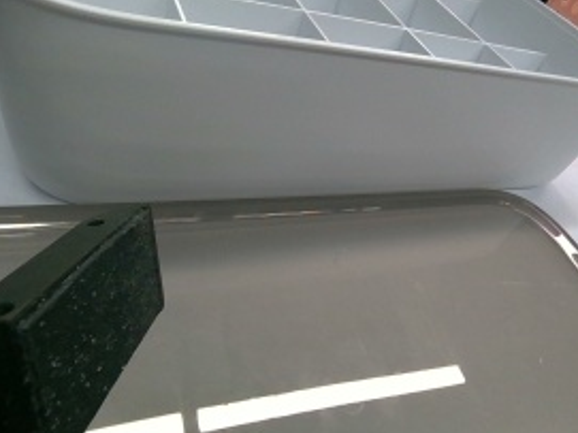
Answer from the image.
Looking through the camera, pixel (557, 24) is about 0.29m away.
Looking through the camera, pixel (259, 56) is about 0.14m away.
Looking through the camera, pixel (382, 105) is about 0.17m away.
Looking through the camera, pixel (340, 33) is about 0.24m away.
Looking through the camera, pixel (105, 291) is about 0.08m away.
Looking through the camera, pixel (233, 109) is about 0.16m away.
